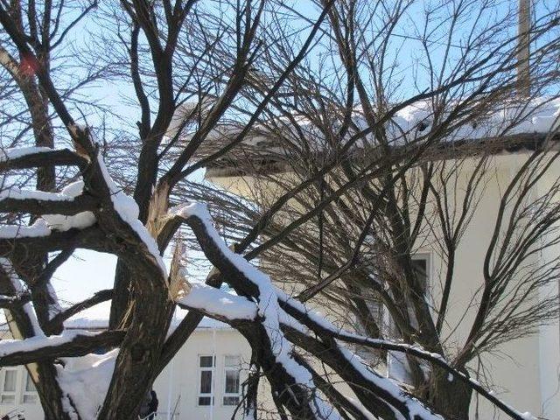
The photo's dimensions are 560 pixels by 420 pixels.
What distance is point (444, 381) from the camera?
20.9ft

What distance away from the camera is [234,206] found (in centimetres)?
757

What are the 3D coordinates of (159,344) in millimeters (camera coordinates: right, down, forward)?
(-711, 794, 4215)

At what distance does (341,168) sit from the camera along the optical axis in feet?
22.1

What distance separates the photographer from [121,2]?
556 cm

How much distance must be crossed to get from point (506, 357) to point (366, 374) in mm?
5029

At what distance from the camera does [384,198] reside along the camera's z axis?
22.0 ft

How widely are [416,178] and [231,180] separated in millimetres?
2058

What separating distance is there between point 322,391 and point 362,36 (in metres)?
3.61

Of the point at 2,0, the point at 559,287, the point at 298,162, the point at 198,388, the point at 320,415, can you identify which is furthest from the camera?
the point at 198,388

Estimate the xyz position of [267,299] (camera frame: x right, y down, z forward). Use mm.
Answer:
(-72, 508, 4039)

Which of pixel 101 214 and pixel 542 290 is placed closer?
pixel 101 214

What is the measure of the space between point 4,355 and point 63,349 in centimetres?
34

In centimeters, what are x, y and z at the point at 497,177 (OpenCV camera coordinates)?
(268, -40, 877)

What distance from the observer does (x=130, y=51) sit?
6188 millimetres

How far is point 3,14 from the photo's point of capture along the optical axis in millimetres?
5387

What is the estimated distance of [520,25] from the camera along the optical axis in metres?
6.43

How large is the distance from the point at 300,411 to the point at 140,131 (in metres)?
3.02

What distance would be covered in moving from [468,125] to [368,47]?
1.20 meters

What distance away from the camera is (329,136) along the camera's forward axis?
6066 millimetres

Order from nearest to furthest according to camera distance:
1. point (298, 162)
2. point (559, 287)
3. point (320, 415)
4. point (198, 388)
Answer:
point (320, 415) < point (298, 162) < point (559, 287) < point (198, 388)

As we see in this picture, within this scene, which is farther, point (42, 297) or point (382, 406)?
point (42, 297)

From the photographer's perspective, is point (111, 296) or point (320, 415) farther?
point (111, 296)
